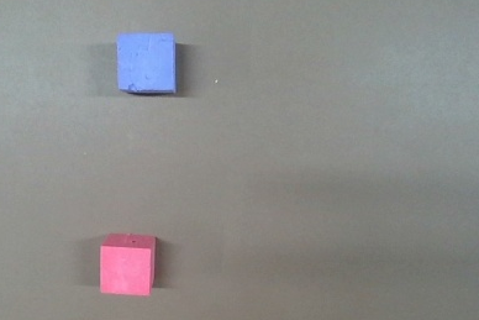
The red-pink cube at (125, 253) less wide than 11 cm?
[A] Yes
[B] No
A
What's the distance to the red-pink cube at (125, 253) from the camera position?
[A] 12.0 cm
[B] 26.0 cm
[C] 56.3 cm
C
